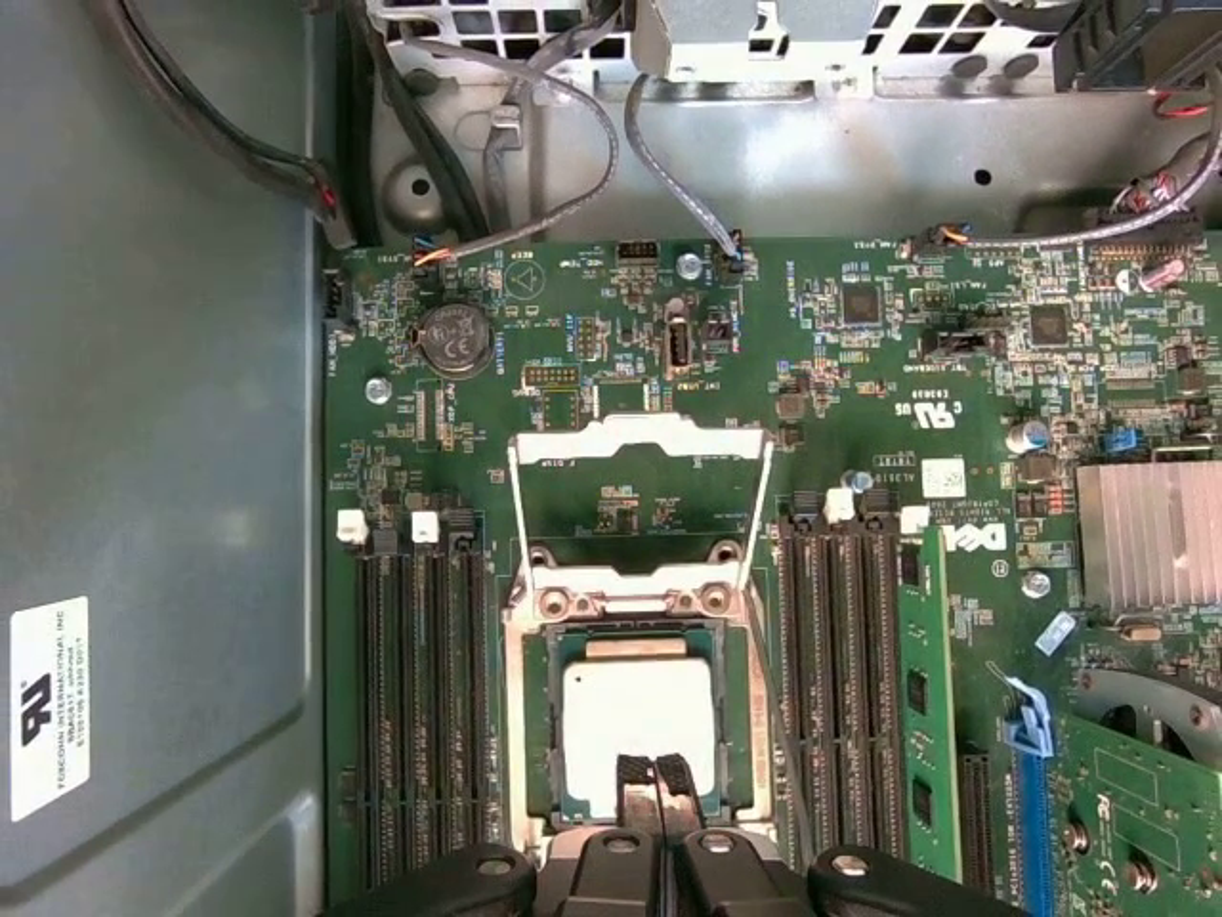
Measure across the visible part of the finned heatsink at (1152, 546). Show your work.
Real size: about 4.1 cm
Endpoints: (1148, 462), (1156, 607)
Size in the image = sqrt((1156 - 1148)^2 + (607 - 462)^2) = 145 px
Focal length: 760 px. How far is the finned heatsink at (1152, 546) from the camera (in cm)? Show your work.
Distance from the camera = focal length * real size / size in the image = 760 * 4.1 / 145 = 21.5 cm
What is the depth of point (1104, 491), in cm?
21.4
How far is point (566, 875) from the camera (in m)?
0.10
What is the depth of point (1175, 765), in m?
0.16
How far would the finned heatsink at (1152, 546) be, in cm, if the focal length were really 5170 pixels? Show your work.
Distance from the camera = focal length * real size / size in the image = 5170 * 4.1 / 145 = 146.2 cm
